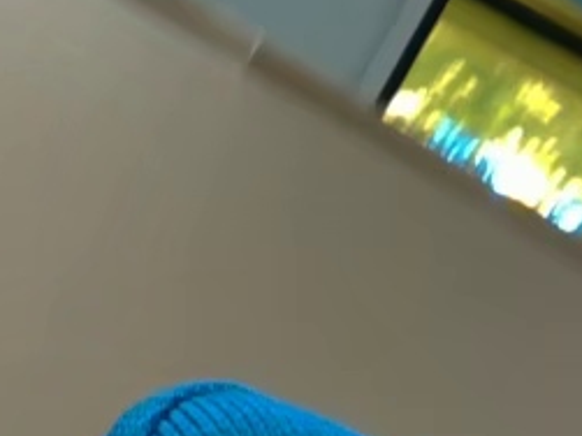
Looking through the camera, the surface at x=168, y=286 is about 750 mm away.
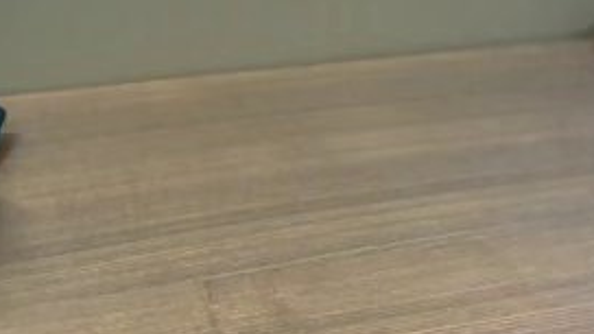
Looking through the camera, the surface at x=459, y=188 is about 498 mm away.
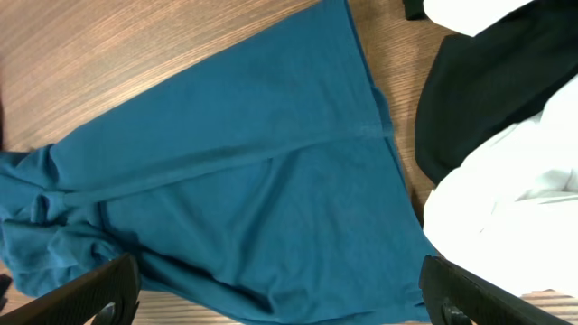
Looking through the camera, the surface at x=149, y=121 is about 391 mm away.
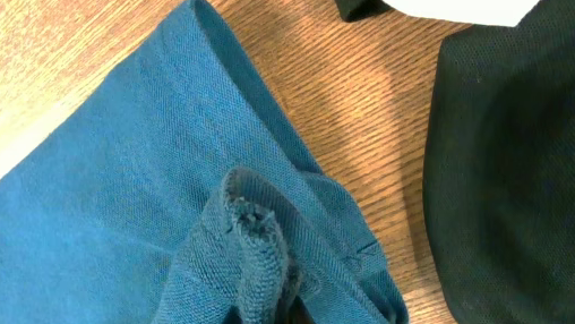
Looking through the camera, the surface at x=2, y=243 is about 216 mm away.
